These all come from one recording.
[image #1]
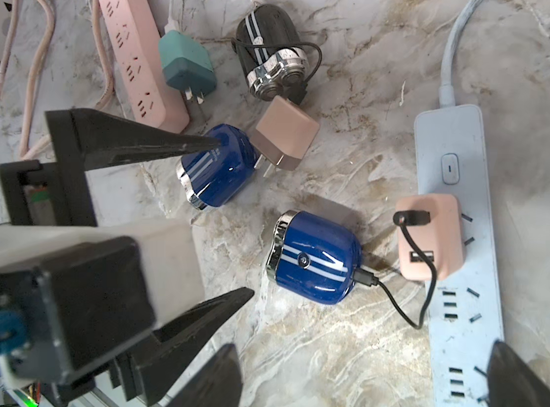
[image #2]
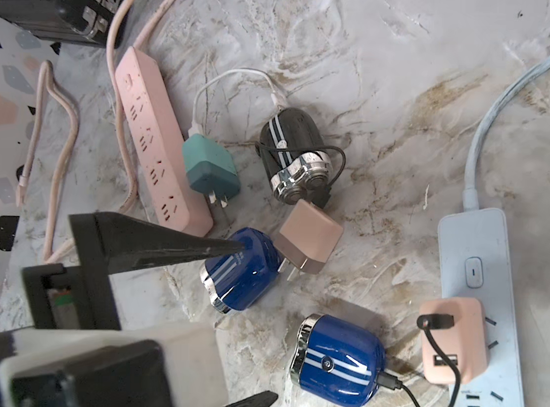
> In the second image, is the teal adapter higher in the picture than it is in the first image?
No
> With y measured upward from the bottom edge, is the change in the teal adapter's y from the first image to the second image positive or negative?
Negative
